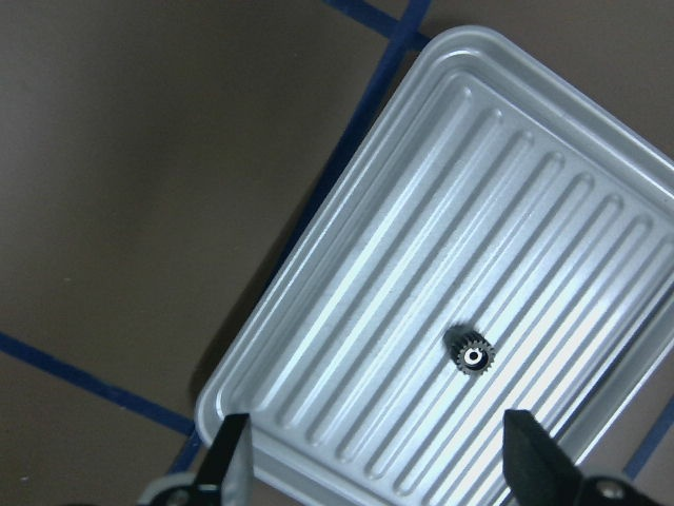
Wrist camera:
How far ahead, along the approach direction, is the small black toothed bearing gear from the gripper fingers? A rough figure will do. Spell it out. One hundred three millimetres
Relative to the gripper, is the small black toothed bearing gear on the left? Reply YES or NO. NO
